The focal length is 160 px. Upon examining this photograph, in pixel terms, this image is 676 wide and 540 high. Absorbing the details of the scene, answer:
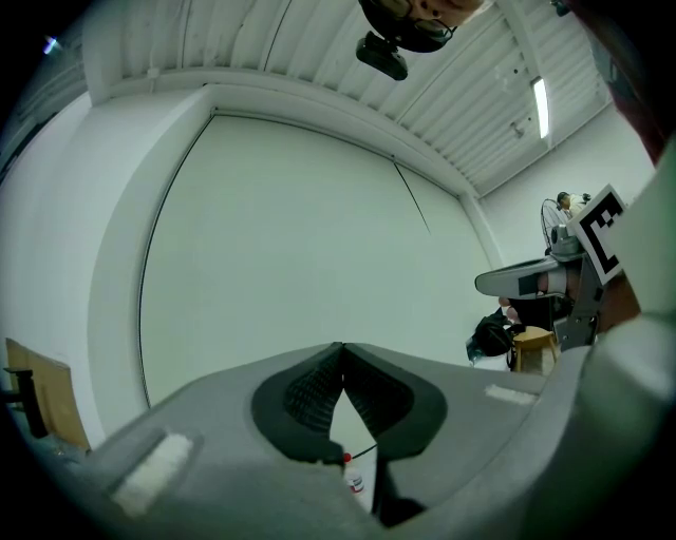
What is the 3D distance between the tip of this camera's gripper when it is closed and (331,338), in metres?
0.502

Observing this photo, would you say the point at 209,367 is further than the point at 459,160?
No

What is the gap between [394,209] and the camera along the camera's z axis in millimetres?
1063

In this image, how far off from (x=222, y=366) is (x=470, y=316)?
5.428ft

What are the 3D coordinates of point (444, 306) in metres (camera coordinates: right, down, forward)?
(0.719, 0.268, 0.954)

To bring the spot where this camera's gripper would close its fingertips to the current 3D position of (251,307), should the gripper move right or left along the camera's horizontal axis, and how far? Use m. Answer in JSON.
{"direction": "left", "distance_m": 0.296}

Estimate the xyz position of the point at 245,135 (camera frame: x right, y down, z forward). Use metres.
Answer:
(-0.572, -0.813, 0.725)

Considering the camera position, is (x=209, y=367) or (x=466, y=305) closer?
(x=209, y=367)

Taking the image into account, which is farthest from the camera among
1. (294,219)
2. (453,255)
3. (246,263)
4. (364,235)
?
(453,255)

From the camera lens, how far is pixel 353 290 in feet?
2.225

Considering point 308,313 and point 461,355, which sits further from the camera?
point 461,355

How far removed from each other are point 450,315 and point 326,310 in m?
0.920

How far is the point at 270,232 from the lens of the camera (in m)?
0.603

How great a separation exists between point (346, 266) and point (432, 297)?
24.77 inches

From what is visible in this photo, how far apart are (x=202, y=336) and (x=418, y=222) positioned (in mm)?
1447

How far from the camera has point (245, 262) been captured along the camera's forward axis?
1.713 feet

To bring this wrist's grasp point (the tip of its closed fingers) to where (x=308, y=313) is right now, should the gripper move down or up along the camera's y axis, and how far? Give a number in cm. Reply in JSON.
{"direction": "down", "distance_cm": 11.6}

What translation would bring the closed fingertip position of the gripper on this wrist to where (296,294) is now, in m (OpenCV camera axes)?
(-0.163, 0.047, 0.455)

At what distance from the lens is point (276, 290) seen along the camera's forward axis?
1.764ft

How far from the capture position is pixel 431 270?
101.3 cm

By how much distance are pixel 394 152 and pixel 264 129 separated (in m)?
1.257

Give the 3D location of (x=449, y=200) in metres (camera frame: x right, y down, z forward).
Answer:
(1.555, -0.936, 1.876)

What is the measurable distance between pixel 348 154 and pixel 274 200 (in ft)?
2.645

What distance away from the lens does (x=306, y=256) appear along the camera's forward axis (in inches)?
25.06

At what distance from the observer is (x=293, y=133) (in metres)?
0.912

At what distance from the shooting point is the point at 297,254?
62.2cm

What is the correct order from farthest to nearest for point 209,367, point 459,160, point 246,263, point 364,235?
point 459,160 → point 364,235 → point 246,263 → point 209,367
